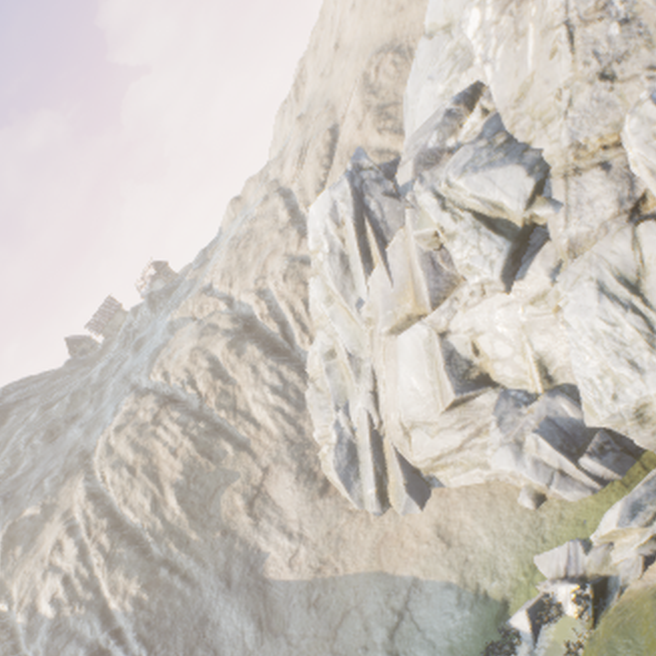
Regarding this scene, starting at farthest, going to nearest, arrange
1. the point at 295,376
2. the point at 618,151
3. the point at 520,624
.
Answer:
the point at 295,376, the point at 618,151, the point at 520,624

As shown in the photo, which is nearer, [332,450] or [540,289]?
[540,289]

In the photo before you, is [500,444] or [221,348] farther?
[221,348]

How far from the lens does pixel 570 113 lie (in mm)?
23610

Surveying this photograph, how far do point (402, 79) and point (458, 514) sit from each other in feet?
102

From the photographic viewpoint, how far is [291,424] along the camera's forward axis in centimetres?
3758

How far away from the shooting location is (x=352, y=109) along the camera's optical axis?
163 feet

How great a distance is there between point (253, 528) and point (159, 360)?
2480cm

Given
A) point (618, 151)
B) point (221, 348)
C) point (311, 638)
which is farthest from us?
point (221, 348)

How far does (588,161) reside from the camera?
917 inches

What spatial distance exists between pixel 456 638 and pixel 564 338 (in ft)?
36.8

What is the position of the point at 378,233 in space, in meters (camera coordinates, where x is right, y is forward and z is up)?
(2.13, 31.65, 4.19)

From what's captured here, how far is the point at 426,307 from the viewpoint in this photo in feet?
94.4

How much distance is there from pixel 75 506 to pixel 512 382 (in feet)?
122

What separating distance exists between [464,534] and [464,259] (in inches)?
421

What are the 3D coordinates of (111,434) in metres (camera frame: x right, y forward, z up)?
(-17.70, 49.70, -8.69)

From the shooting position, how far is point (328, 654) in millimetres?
25843

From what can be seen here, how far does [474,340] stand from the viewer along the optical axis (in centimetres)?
2673

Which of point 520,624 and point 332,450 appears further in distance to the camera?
point 332,450

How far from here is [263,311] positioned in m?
45.7

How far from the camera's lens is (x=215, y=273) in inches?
2336

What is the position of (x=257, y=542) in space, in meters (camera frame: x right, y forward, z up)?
(-3.90, 33.62, -11.80)

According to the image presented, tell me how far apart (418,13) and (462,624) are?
136 feet
